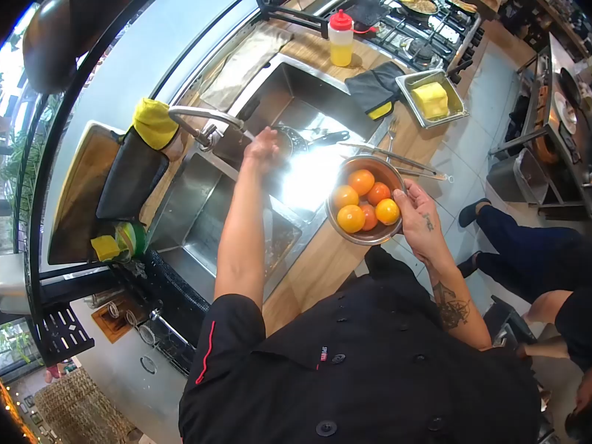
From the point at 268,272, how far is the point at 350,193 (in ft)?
1.65

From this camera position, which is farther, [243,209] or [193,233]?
[193,233]

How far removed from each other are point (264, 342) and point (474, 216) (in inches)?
67.70

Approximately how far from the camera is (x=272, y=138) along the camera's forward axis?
0.58 metres

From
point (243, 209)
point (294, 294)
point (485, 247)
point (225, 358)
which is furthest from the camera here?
point (485, 247)

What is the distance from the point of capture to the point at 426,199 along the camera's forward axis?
34.1 cm

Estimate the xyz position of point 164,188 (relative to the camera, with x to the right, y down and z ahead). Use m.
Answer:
(-0.426, -0.110, 0.644)

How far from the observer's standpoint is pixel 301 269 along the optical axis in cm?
58.2

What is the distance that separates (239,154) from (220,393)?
59.3cm

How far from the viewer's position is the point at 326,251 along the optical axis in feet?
1.88

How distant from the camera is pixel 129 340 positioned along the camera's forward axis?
1.743 feet

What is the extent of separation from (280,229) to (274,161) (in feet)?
0.77

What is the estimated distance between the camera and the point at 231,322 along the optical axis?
28.5cm

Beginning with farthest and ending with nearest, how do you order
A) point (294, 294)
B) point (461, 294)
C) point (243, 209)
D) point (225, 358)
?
point (294, 294)
point (243, 209)
point (461, 294)
point (225, 358)

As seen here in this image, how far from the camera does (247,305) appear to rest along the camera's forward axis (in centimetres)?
31.7

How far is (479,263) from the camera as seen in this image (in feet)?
4.00

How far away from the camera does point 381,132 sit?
1.752ft

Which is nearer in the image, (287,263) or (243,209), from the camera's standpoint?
(243,209)

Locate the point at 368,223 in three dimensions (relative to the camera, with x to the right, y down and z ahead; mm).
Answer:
(127, 2, 385)

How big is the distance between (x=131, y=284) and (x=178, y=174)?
41.8cm

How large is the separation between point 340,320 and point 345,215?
6.60 inches

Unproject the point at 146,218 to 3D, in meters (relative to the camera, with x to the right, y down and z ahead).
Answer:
(-0.516, -0.013, 0.661)

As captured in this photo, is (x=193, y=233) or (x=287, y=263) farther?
(x=193, y=233)
